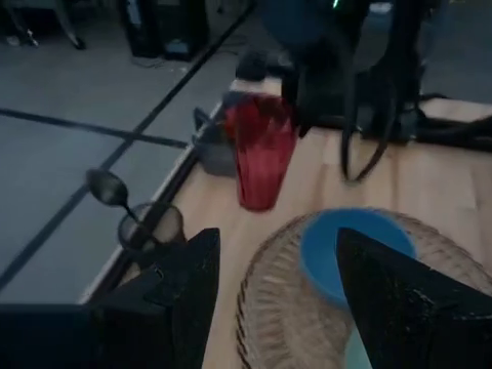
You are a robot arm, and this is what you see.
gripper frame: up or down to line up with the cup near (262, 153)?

down

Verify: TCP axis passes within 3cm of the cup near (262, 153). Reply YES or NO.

NO

